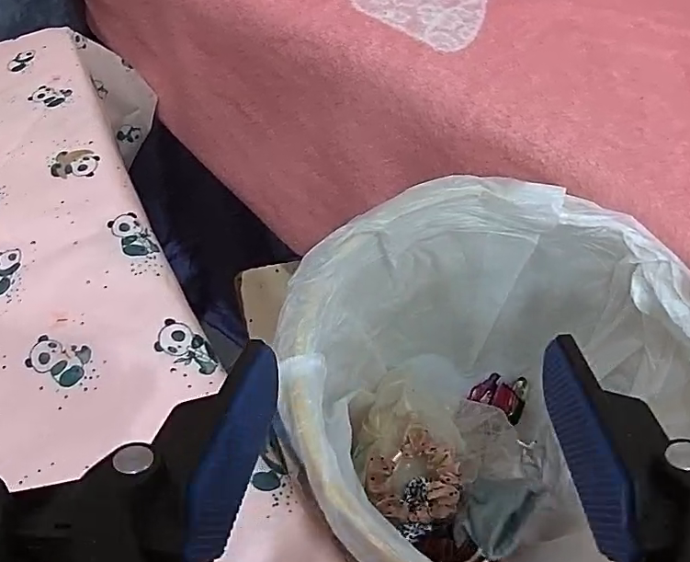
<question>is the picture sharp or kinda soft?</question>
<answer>a bit soft and grainy</answer>
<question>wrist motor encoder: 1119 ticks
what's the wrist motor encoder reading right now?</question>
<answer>1119 ticks</answer>
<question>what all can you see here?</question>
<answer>there's a lined bin with scrunchies and other small things in it, a panda-print cover, a pink fuzzy blanket and two gripper fingers.</answer>
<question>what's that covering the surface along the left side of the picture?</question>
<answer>it's a pale pink cover printed with little pandas.</answer>
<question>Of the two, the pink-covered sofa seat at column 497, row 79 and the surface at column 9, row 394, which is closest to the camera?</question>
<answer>The surface at column 9, row 394.</answer>
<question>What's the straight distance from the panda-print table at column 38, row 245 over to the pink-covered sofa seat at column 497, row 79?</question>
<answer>324 mm.</answer>
